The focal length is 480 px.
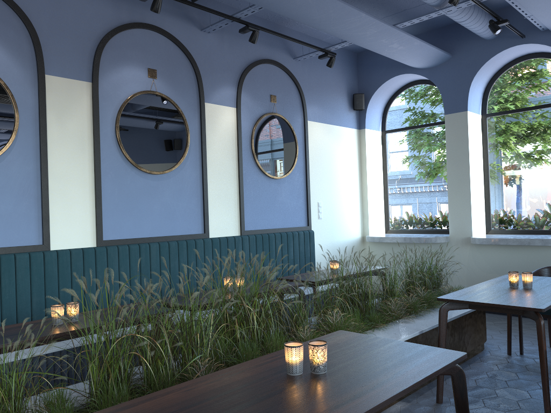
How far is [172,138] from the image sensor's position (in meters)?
5.05

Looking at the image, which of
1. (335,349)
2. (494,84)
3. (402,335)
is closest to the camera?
(335,349)

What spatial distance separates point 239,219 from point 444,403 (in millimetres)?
3077

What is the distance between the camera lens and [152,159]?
16.0ft

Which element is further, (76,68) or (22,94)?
(76,68)

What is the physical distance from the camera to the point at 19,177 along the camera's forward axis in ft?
13.0

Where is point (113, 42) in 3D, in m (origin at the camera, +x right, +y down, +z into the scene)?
(-1.57, -1.58, 4.61)

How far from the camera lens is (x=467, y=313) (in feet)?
14.3

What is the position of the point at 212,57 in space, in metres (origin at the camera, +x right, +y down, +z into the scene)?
(-0.73, -1.72, 5.49)

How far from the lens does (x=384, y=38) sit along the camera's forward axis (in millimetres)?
5561

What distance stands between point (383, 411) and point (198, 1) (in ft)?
14.9

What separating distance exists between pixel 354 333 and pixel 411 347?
0.37 metres

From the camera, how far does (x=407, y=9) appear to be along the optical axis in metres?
5.99

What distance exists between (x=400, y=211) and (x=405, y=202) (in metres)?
0.17

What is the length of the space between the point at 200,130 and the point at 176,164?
525 mm

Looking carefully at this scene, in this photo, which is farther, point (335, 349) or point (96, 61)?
point (96, 61)

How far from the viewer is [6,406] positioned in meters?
2.04

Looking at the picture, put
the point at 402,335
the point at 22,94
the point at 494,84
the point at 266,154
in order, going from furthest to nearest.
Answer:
1. the point at 494,84
2. the point at 266,154
3. the point at 22,94
4. the point at 402,335

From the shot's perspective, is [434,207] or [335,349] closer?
[335,349]

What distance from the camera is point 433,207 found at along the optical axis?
7262 mm

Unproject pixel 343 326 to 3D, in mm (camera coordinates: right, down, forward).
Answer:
(469, 829, 3289)

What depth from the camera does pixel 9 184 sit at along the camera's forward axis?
392 cm

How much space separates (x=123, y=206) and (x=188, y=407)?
330 cm
